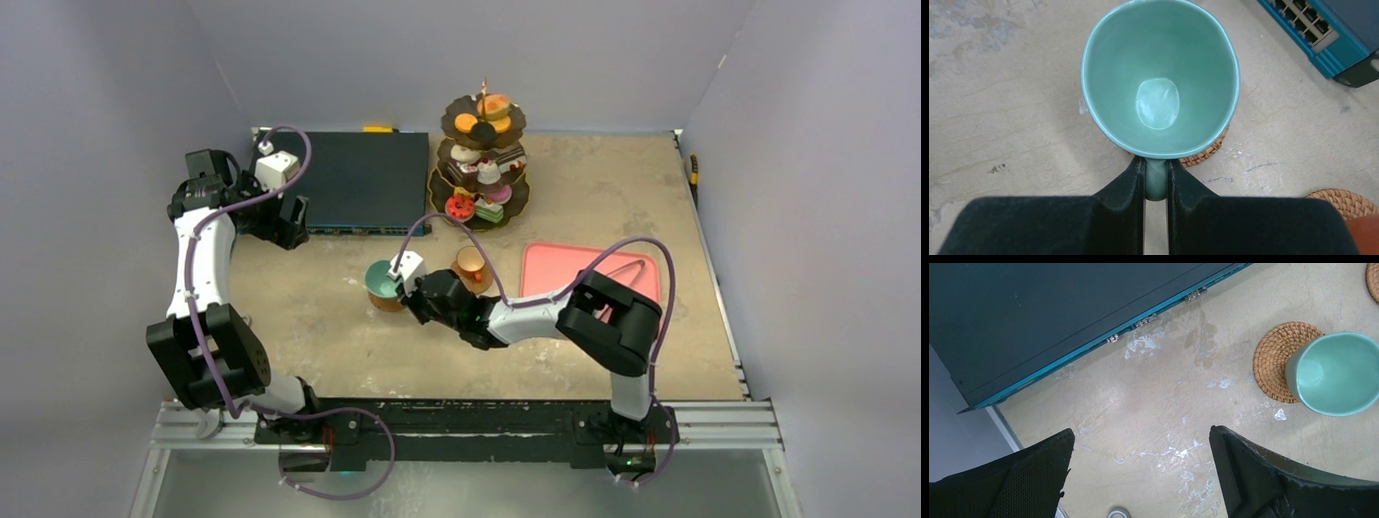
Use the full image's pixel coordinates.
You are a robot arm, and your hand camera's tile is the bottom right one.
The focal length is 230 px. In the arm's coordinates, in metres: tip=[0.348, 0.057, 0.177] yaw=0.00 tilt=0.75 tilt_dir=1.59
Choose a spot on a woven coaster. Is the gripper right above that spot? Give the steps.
Woven coaster: pixel (1276, 358)
Spot straight below the gripper: (1153, 400)
Gap right in the image ≈ 0.163 m
Gap up in the image ≈ 0.057 m
Image right, in the arm's axes = (cos(yaw), sin(yaw)) = (cos(0.00), sin(0.00)) = (1.000, 0.000)
Image up, in the arm's axes = (-sin(yaw), cos(yaw)) = (0.000, 1.000)
Move = gap right × image right + gap up × image up = 0.163 × (1.000, 0.000) + 0.057 × (0.000, 1.000) = (0.163, 0.057) m
New position = tip + move = (0.348, 0.057) + (0.163, 0.057) = (0.511, 0.114) m
Distance to move = √(0.163² + 0.057²) = 0.173 m
Lined up (within 0.02 m)? 0.173 ≥ 0.02, so no
